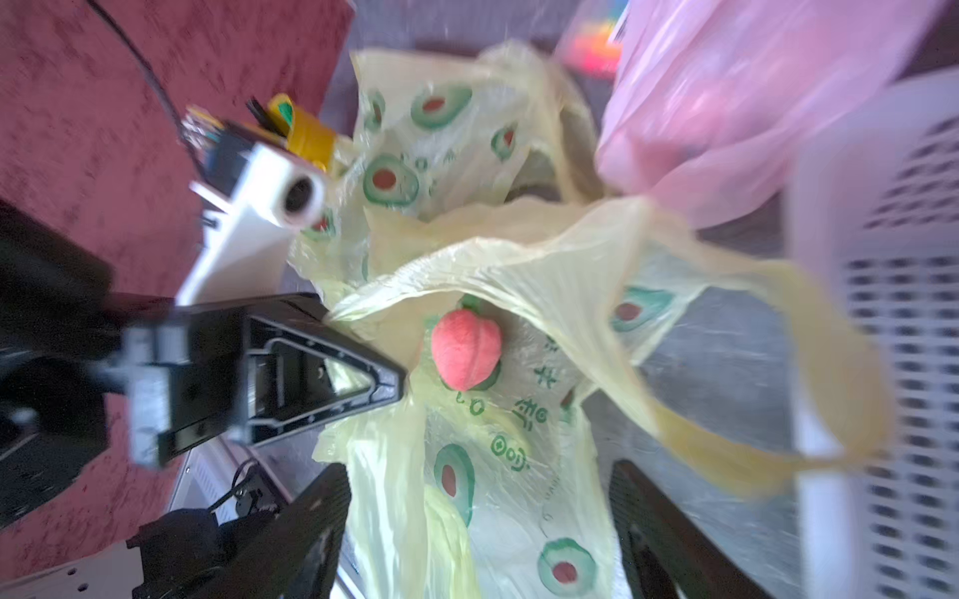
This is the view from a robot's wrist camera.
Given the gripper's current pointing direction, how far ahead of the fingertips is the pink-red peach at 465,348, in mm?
around 157 millimeters

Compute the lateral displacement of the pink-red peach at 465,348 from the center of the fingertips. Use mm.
left: 9 millimeters

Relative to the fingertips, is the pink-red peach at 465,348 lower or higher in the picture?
higher

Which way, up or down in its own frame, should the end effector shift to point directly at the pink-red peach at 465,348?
down

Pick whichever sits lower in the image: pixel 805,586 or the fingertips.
pixel 805,586

